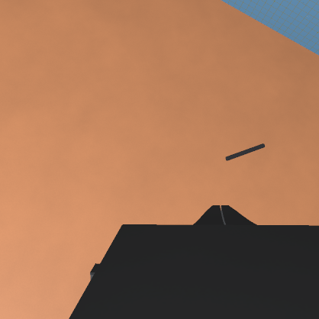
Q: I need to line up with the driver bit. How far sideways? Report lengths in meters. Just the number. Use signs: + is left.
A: -0.032
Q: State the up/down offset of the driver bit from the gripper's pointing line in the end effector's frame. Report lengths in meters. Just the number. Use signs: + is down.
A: -0.003
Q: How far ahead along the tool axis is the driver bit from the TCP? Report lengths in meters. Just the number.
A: 0.129
